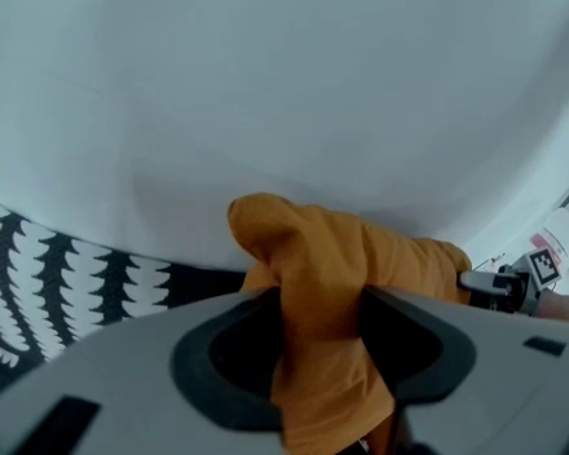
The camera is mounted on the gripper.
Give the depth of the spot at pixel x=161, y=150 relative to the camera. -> 0.106 metres
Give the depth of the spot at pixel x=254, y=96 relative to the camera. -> 0.089 metres
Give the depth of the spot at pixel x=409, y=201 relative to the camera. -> 0.189 metres
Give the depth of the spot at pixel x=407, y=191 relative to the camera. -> 0.175 metres
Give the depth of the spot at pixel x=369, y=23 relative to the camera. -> 0.060 metres
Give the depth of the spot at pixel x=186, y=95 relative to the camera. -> 0.083 metres
